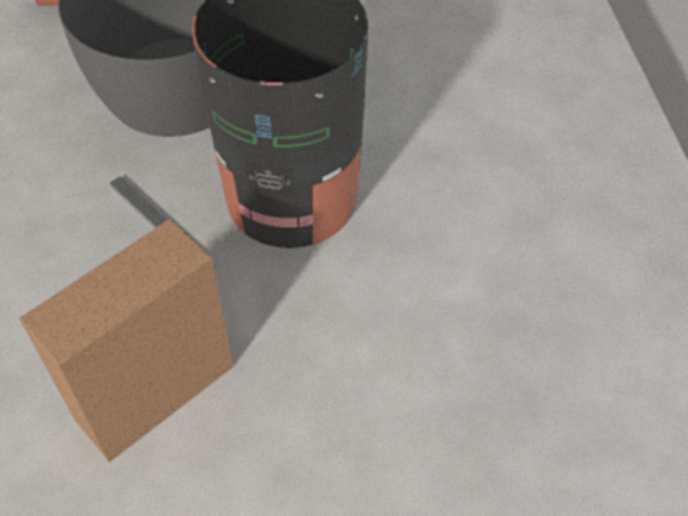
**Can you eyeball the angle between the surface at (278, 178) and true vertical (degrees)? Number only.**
2

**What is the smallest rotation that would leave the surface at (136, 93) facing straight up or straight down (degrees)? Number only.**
84

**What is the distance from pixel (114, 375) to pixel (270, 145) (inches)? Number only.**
8.0

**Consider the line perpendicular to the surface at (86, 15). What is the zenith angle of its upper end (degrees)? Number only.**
83

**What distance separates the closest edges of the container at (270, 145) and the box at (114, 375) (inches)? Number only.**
3.8

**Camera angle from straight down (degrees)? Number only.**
36

